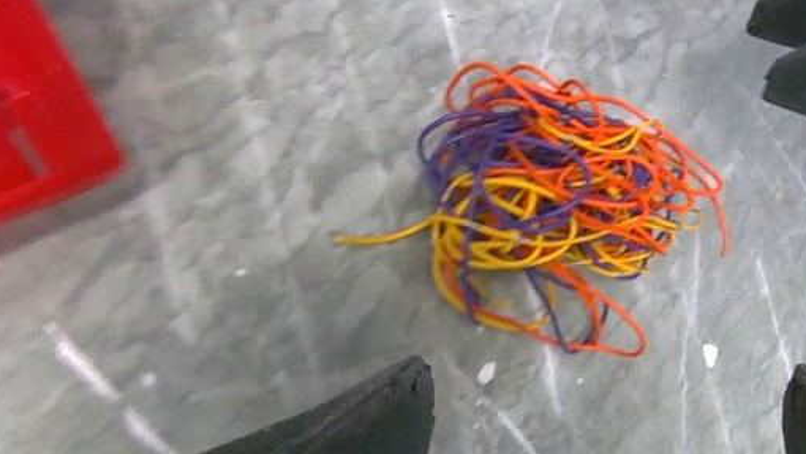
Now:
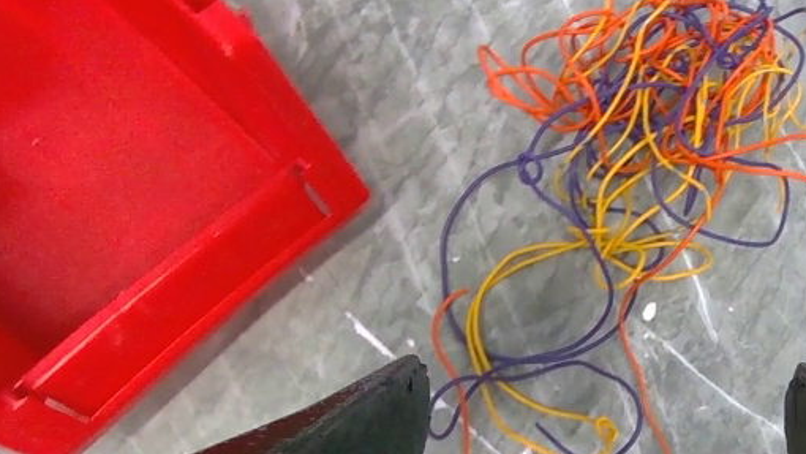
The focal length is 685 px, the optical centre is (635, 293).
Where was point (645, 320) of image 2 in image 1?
[480, 382]
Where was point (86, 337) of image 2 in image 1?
out of view
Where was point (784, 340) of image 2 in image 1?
[633, 423]
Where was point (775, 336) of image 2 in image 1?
[624, 417]
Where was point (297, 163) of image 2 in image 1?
[0, 86]
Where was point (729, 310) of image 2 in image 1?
[578, 382]
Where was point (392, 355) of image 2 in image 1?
[115, 394]
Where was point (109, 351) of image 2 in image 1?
out of view
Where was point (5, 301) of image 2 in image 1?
out of view
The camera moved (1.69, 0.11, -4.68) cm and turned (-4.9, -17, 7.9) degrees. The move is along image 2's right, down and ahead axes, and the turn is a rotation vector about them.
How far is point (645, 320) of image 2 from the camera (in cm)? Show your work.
In image 1: (480, 382)
Lens distortion: small
Corrected for the turn = (480, 382) rotated by (4.9, 17, -7.9) degrees = (695, 328)
Shift in x = 695 - 645 = 50 px
Pixels from centre = 695 - 635 = 60 px
Depth = (focal length * move right - pixels from centre * move ahead) / shift = (685 * 1.69 - 60 * (-4.68)) / 50 = (1157.65 - (-280.8)) / 50 = 1438.45 / 50 = 28.8 cm
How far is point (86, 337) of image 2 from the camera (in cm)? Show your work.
In image 1: out of view, so can't triangulate
Depth by eye ≈ 18.5 cm
